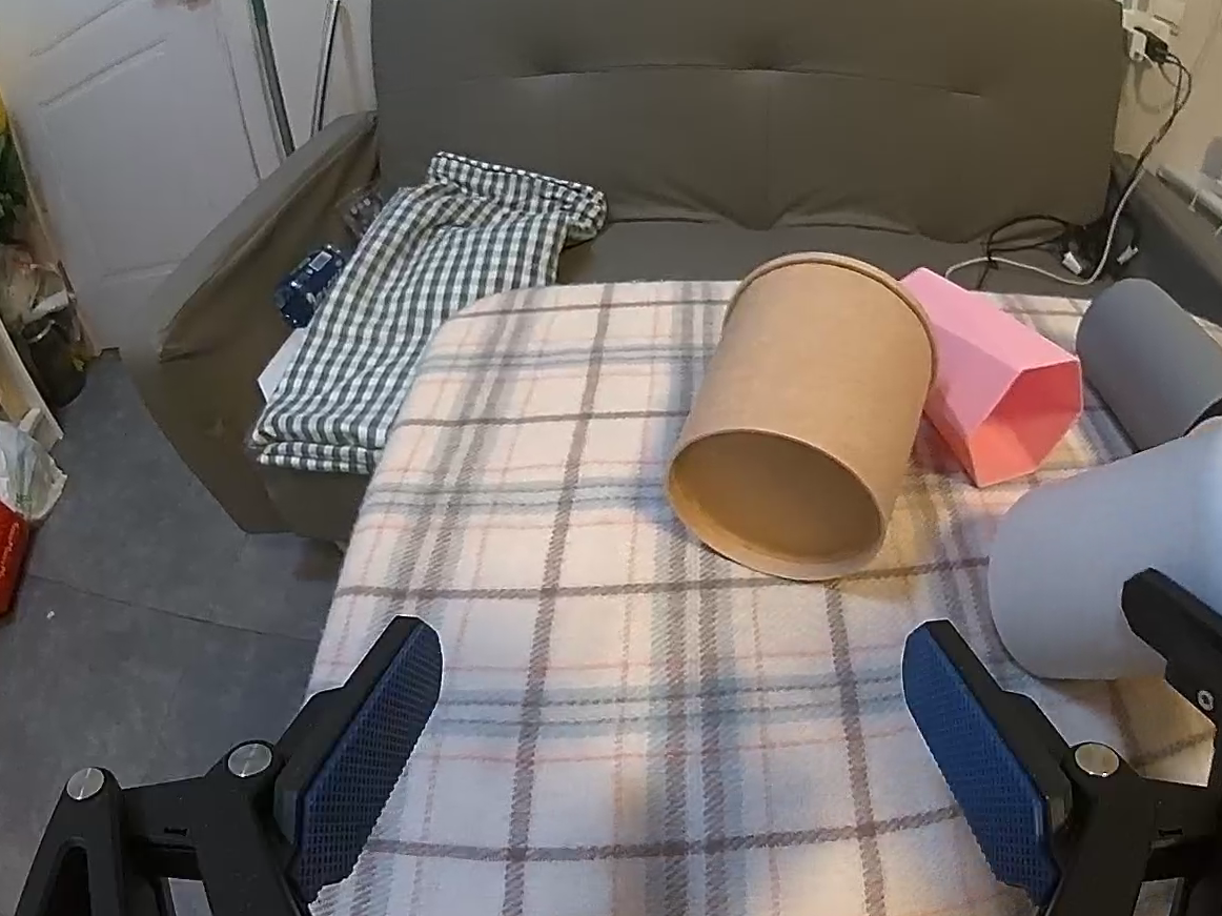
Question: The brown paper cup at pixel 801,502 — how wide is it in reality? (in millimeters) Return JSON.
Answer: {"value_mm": 69}

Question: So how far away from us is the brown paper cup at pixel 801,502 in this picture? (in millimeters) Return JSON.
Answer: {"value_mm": 209}

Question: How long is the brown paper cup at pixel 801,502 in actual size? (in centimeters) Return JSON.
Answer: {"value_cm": 11.6}

